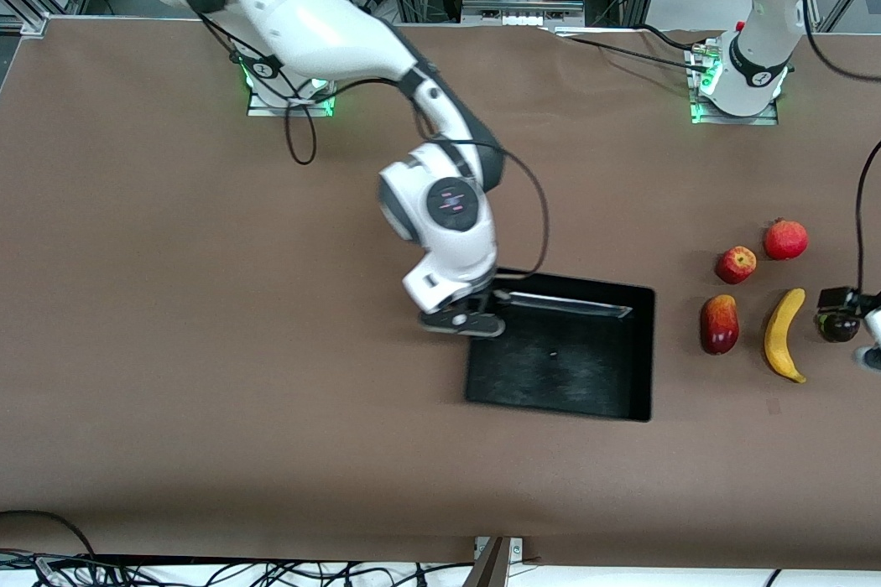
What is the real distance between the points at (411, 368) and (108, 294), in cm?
64.8
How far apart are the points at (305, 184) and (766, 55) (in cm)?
99.9
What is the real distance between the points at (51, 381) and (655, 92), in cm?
140.4
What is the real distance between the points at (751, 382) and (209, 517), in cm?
103.5
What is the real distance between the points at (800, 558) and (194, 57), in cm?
167.0
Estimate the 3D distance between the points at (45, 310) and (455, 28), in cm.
107.8
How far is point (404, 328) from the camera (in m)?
1.089
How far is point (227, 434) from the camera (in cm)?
102.8
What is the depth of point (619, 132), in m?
1.241
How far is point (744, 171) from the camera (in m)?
1.208
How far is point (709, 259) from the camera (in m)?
1.141
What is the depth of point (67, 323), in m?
1.098
